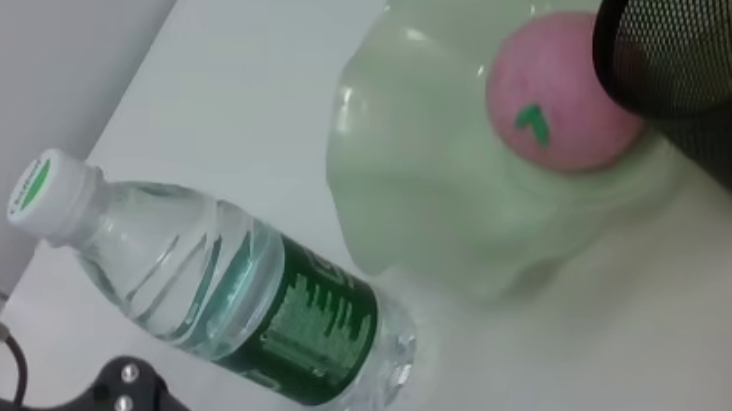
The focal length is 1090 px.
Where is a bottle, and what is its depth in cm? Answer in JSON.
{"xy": [216, 286], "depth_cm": 41.7}
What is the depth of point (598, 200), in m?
0.439
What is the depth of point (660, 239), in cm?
41.2
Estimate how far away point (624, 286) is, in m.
0.412
